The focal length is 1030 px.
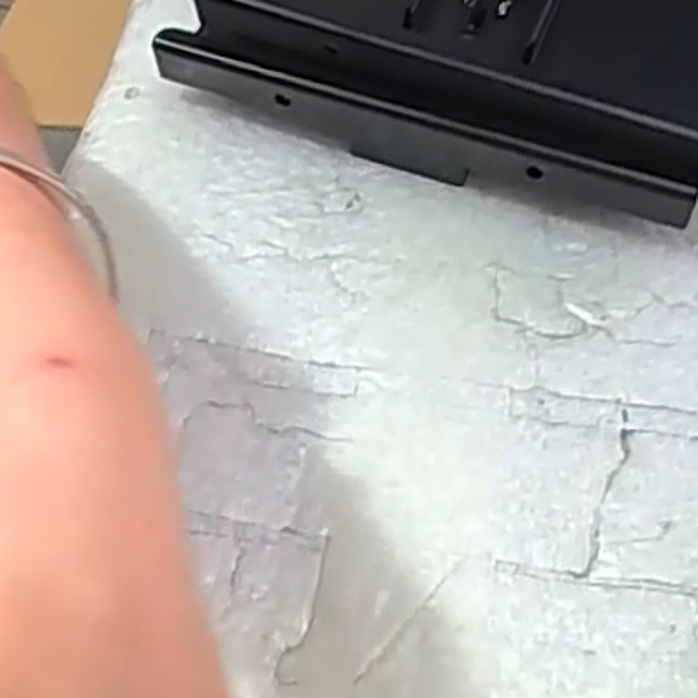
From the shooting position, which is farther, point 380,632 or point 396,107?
point 396,107

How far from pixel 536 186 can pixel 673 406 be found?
0.249 ft

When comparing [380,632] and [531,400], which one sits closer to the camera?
[380,632]

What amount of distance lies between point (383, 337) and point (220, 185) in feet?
0.244

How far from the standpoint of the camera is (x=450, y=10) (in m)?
0.307

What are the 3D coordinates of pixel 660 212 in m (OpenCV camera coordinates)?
(0.087, -0.038, 0.295)

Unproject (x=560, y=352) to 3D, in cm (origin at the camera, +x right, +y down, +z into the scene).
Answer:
(5.8, 0.1, 29.0)

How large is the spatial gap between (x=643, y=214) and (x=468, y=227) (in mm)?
50

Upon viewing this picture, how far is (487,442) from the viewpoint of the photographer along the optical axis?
0.889 ft

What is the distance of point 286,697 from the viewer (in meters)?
0.235

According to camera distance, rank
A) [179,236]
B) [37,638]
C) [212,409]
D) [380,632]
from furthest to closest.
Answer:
1. [179,236]
2. [212,409]
3. [380,632]
4. [37,638]

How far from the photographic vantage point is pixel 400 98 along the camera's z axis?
0.984ft

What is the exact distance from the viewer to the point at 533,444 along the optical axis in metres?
0.272

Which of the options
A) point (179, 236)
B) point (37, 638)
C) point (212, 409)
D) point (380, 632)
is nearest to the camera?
point (37, 638)

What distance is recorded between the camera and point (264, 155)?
32.9cm

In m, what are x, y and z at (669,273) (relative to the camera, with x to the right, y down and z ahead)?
(0.091, -0.022, 0.302)

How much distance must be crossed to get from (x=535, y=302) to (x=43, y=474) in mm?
191

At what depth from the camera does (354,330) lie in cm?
29.3

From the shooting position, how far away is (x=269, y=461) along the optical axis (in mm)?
269

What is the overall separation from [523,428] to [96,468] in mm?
157

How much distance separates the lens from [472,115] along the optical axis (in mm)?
293

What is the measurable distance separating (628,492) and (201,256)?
137mm

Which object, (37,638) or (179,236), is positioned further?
(179,236)
